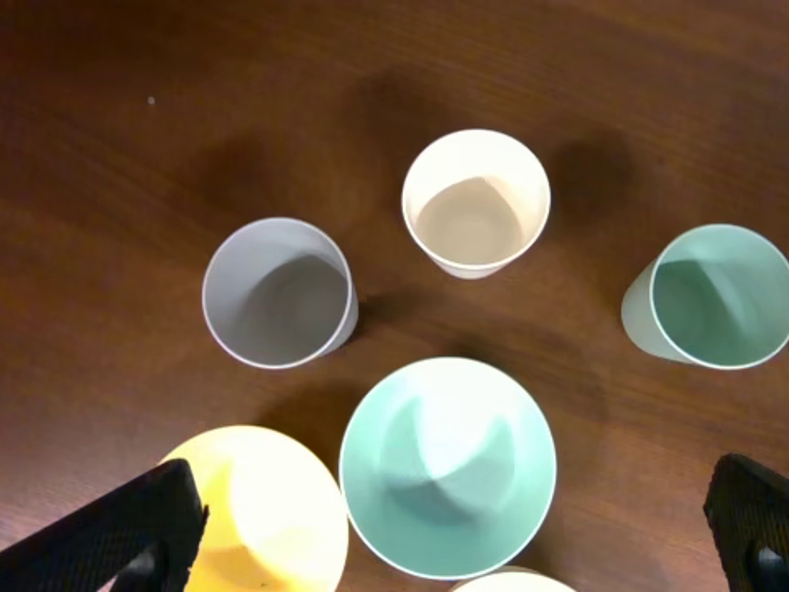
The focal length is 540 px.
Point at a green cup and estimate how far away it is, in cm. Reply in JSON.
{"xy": [449, 459], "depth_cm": 34.0}
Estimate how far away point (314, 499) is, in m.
0.33
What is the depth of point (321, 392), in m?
0.35
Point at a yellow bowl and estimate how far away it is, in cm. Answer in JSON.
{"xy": [273, 545], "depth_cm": 33.1}
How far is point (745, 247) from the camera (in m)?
0.29
